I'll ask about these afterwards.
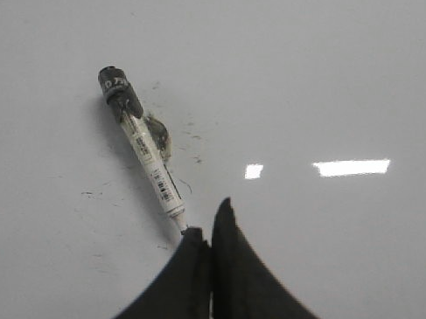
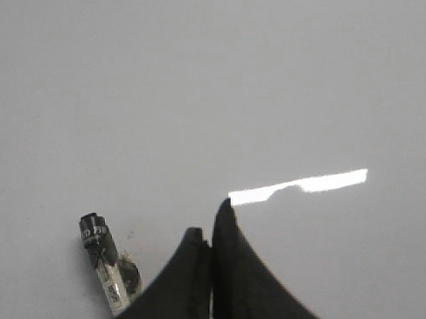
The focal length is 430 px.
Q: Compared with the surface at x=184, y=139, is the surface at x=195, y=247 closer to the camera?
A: Yes.
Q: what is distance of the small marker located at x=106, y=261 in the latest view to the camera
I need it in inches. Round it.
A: 13 inches.
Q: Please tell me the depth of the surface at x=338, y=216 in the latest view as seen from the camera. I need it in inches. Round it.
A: Maybe 14 inches.
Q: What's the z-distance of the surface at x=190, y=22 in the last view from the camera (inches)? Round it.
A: Somewhere near 15 inches.
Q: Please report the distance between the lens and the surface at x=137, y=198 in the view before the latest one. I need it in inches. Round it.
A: Estimated at 13 inches.
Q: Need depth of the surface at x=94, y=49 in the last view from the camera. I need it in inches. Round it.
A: The camera is 15 inches from the surface at x=94, y=49 in the last view.
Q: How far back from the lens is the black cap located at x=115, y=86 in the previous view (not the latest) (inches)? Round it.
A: I'd say 12 inches.
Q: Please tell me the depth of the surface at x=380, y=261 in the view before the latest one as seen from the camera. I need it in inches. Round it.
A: Estimated at 13 inches.
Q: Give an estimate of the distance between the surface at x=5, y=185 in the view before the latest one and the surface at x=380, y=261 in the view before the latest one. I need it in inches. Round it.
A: Approximately 11 inches.
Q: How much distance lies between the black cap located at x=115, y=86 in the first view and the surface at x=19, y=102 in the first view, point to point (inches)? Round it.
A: Looks like 3 inches.
